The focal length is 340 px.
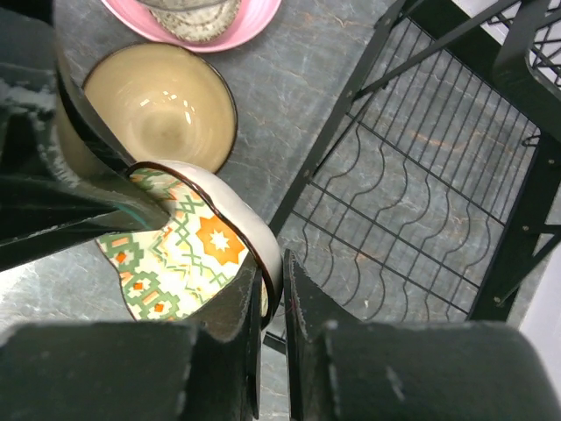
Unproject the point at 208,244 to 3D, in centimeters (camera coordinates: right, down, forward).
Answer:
(-3.5, 1.6, 17.0)

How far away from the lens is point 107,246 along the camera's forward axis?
16.6 centimetres

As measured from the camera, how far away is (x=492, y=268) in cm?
42.4

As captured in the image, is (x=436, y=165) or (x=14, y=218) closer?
(x=14, y=218)

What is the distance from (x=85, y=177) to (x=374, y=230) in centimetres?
35.0

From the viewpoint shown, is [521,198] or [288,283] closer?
[288,283]

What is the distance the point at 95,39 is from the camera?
1.093 ft

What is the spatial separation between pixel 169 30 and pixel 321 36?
17.4 cm

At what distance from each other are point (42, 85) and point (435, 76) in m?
0.47

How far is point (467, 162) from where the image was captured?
449 mm

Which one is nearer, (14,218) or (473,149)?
(14,218)

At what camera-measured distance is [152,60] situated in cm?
29.6

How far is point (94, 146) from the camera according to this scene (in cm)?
12.7

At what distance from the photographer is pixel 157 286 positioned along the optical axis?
17.8 centimetres

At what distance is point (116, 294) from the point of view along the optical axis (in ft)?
1.09

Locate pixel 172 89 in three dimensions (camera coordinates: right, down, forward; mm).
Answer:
(-101, -116, 323)

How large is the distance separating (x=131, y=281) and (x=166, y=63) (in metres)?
0.21

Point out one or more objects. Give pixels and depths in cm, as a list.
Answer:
- pink plate (254, 23): 35.8 cm
- speckled plate (197, 17): 35.0 cm
